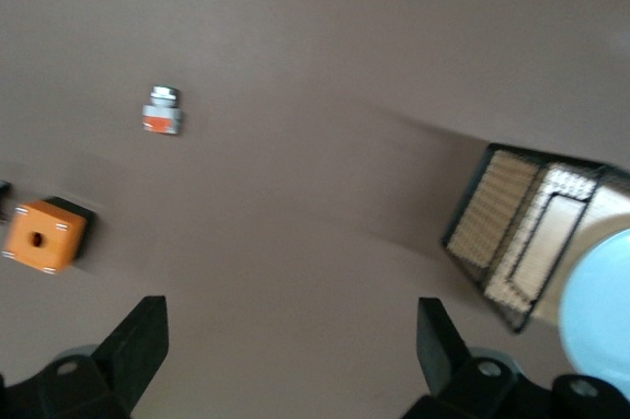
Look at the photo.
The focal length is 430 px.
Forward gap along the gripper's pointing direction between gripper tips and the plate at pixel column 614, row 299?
Something like 10.0 inches.

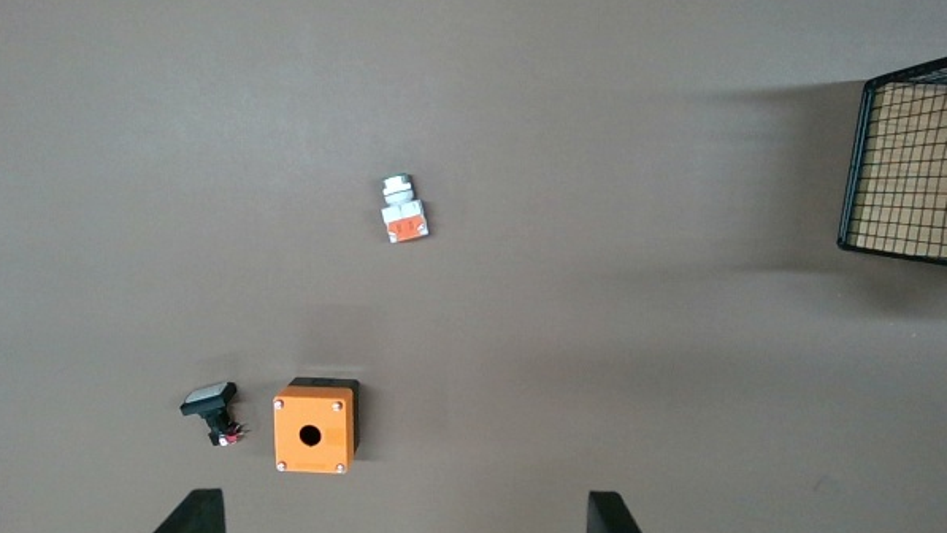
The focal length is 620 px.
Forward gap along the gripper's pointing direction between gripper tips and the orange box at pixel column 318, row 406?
Something like 16.6 inches.

